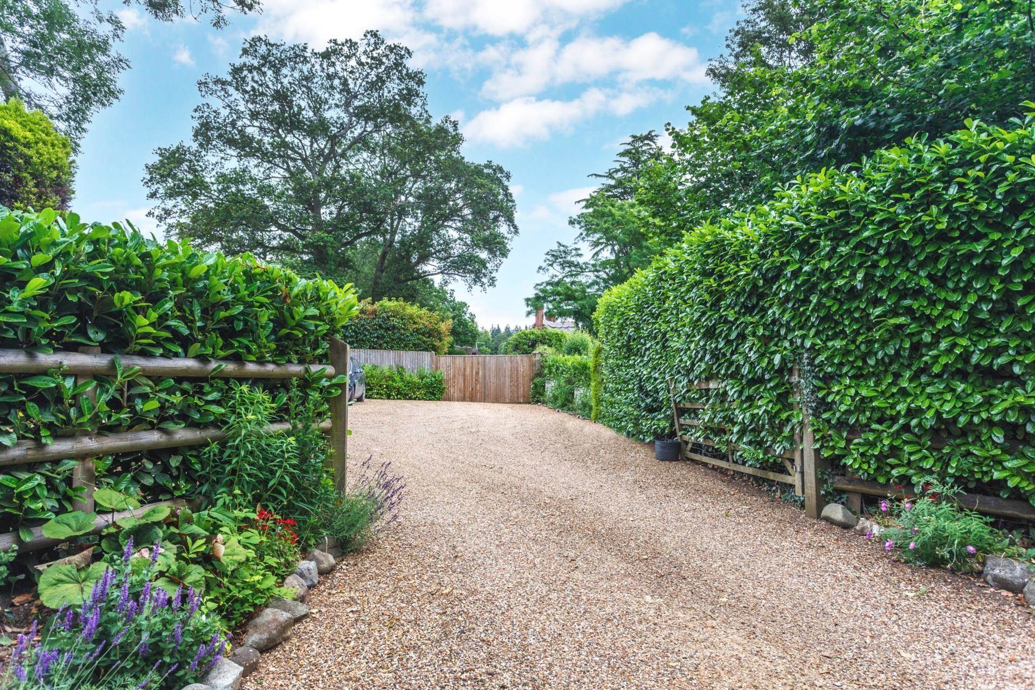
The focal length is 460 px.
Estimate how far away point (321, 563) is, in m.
2.867
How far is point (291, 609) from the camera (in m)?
2.357
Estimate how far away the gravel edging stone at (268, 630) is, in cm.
213.5
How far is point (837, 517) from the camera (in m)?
3.854
